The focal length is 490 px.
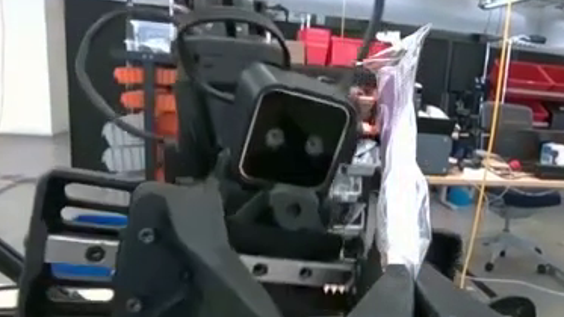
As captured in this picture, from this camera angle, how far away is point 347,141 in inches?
9.08

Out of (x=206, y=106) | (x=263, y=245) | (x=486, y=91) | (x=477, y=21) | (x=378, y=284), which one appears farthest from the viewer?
(x=477, y=21)

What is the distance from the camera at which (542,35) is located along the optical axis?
5012mm

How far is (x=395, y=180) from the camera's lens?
11.5 centimetres

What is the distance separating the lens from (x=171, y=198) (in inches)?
6.79

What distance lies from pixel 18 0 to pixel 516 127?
4.772 metres

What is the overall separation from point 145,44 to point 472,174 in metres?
1.746

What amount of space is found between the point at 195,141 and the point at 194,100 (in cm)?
2.2

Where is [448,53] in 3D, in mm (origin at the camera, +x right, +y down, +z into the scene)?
(1628, -1028, 4670)

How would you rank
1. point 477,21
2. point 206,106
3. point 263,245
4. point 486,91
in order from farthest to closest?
point 477,21 → point 486,91 → point 206,106 → point 263,245

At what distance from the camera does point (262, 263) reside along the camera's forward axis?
8.04 inches

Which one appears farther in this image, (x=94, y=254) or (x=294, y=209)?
(x=294, y=209)

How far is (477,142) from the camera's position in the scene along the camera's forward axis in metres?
2.638

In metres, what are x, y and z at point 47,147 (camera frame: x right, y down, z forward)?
(-2.334, -0.095, 5.377)

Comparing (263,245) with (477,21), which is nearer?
(263,245)

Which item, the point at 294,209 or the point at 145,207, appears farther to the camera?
the point at 294,209

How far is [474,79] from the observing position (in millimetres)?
4587

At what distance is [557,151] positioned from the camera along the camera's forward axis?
2.504 metres

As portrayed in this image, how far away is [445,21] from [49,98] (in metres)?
4.159

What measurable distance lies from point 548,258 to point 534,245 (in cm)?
22.5

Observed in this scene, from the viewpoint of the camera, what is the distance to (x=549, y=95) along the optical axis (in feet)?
13.629

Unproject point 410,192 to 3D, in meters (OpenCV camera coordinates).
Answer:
(0.030, 0.008, 0.112)

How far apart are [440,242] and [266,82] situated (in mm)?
111
